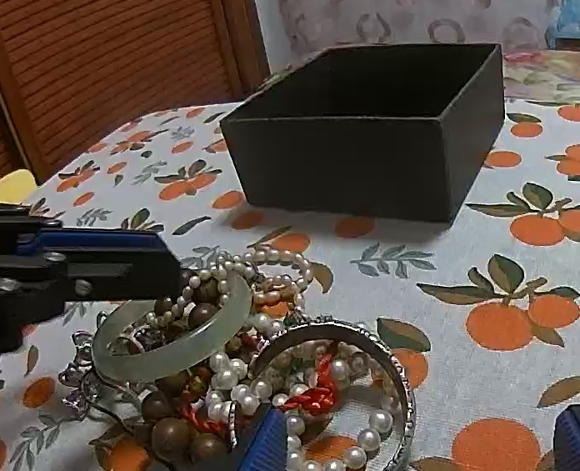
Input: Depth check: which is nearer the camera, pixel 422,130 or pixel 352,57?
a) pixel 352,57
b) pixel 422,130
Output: b)
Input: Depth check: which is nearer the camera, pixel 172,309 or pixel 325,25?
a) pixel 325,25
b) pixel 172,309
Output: b)
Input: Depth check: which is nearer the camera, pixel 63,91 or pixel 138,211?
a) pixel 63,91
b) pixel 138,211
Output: b)
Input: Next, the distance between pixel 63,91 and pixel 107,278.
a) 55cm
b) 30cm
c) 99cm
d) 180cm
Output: c)
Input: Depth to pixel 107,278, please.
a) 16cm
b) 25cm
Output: a)
